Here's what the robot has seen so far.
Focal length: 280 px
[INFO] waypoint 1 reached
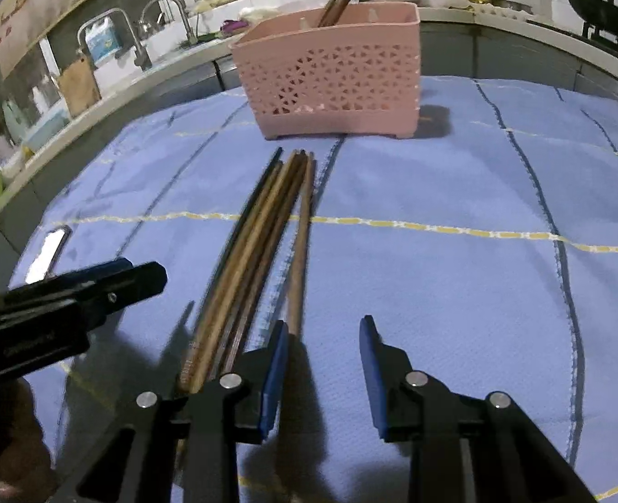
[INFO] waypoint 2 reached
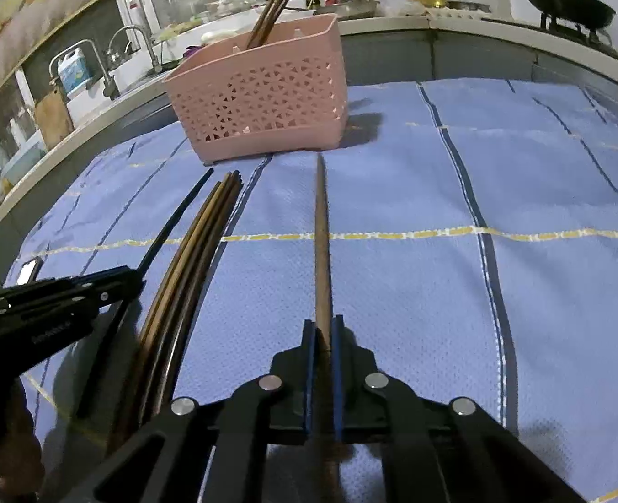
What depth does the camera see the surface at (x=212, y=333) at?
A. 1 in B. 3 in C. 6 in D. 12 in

C. 6 in

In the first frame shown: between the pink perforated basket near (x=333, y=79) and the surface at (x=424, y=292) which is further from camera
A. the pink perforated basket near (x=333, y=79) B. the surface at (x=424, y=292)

A. the pink perforated basket near (x=333, y=79)

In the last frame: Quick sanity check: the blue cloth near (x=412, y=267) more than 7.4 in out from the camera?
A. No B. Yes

A. No

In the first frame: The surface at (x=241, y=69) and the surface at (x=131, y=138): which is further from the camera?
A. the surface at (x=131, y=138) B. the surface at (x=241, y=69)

A. the surface at (x=131, y=138)

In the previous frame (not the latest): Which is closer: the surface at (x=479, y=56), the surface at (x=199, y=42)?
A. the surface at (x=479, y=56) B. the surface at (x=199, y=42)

A. the surface at (x=479, y=56)

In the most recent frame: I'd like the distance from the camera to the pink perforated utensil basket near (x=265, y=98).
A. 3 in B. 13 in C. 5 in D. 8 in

D. 8 in

